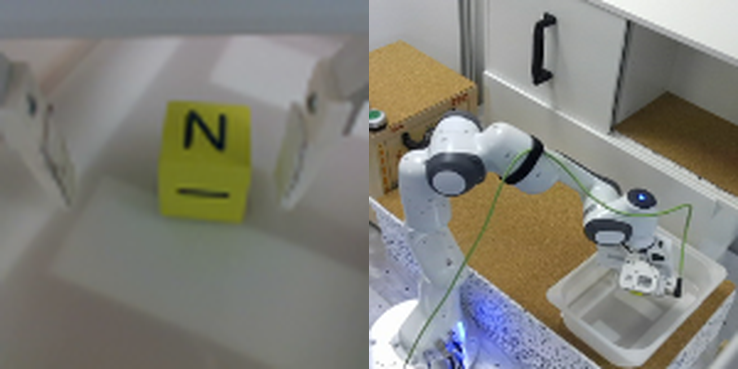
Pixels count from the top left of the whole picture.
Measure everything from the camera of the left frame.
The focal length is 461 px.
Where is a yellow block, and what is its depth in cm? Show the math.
Position in the image: (208, 160)
Edge pixels: (203, 103), (203, 217)
Apparent size = 217 − 103 = 114 px
Real size ≈ 4.4 cm
Distance from the camera = focal length × real size ÷ apparent size = 461 × 4.4 ÷ 114 = 17.8 cm
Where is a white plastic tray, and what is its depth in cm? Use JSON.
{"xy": [89, 274], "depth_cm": 16.9}
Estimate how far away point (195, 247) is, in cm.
17.8
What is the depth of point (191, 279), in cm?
17.0
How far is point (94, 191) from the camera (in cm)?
19.0
